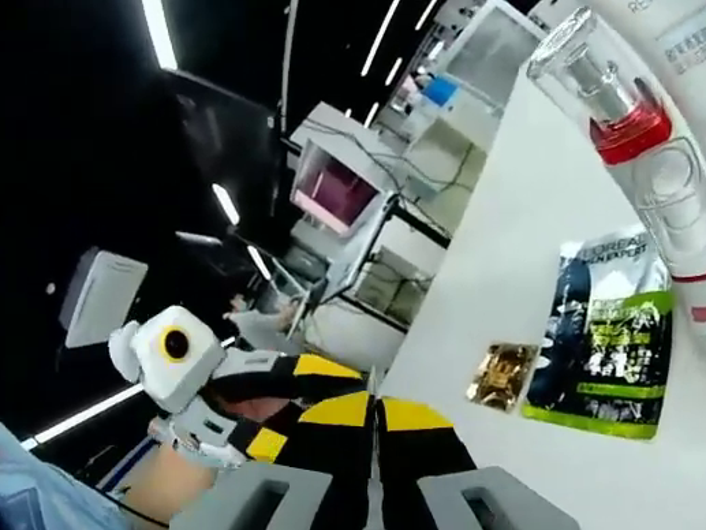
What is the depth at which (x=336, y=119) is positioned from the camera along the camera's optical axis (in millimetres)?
4101

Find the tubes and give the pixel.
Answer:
[675,200]

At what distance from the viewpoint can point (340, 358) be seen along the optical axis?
1675 millimetres

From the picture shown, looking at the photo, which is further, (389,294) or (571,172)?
(389,294)

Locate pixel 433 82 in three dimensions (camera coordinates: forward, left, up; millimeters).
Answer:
(2354, -763, 1804)

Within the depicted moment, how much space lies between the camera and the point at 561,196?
261 mm

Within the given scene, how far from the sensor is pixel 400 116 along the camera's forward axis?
4.30 meters

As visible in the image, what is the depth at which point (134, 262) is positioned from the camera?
2.01 metres

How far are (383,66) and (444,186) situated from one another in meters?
2.78

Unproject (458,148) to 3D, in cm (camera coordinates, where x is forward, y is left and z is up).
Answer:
(293.3, -117.8, 133.3)

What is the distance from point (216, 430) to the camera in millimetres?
156

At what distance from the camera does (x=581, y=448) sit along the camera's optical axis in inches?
4.23

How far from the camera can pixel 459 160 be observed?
9.850 feet

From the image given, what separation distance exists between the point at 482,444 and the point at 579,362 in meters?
0.10

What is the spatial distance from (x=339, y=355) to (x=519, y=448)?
5.214 feet

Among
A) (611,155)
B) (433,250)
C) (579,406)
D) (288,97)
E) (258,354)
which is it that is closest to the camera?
(611,155)

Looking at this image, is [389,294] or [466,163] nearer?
[389,294]

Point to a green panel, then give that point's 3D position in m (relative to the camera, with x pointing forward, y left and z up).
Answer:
(609, 339), at (0.131, -0.170, -0.051)

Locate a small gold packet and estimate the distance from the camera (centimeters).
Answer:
(505,377), 21.4 centimeters

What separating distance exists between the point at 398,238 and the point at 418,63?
395.8 cm
